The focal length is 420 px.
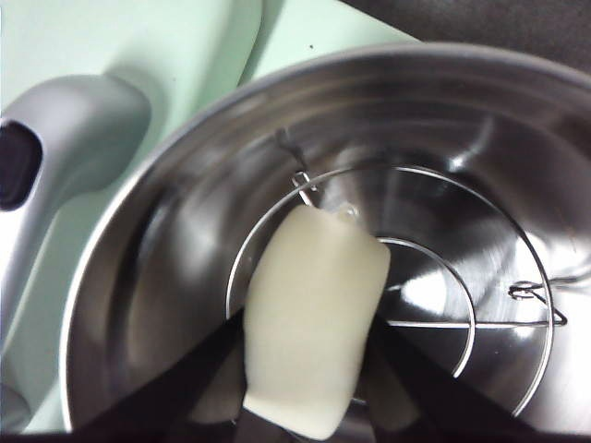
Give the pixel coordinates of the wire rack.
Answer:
(462, 305)

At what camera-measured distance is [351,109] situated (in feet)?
0.368

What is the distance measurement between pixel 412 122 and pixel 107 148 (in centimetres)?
9.4

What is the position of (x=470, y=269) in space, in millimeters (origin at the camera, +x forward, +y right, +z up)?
(151, 61, -18)

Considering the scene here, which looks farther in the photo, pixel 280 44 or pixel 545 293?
pixel 280 44

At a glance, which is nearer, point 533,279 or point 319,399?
point 319,399

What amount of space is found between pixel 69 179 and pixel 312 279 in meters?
0.079

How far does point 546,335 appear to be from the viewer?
0.150 m

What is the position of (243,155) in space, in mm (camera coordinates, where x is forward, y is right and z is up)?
(117, -17, 18)

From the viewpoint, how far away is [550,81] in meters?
0.087

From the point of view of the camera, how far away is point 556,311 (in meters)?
0.143

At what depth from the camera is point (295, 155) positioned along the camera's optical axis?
0.439ft

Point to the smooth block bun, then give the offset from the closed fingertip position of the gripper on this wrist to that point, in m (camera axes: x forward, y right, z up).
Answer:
(314, 318), offset (-0.027, 0.002, 0.007)

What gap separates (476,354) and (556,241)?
2.05 inches

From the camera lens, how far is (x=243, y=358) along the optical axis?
0.106 metres

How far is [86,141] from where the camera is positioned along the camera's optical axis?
4.76 inches

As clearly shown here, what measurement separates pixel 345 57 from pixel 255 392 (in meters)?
0.080

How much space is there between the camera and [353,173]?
0.480ft

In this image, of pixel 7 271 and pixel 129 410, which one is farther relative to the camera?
pixel 7 271
